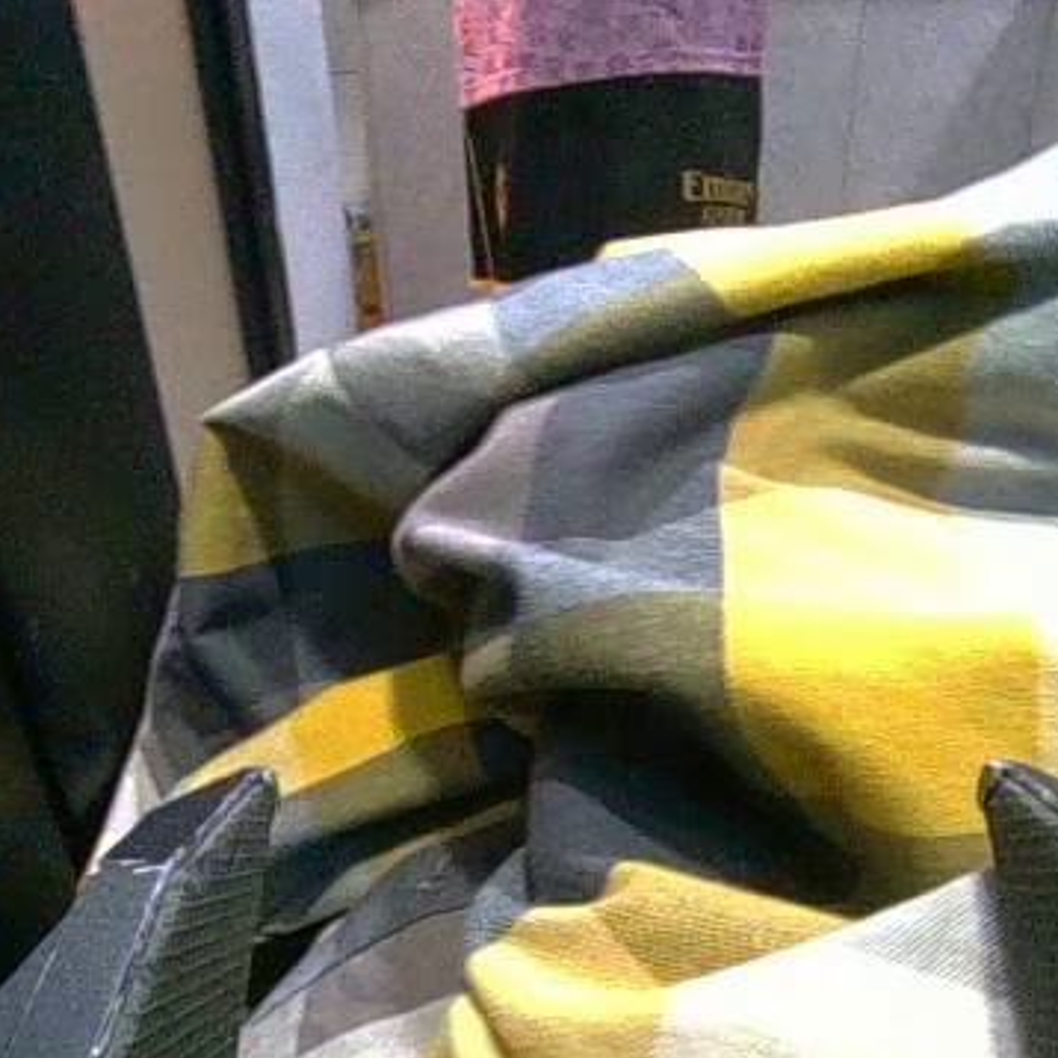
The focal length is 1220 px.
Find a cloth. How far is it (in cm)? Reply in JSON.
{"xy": [539, 16], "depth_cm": 107.6}
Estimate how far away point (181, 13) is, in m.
0.91
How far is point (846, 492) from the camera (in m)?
0.17
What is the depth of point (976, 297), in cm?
16.3
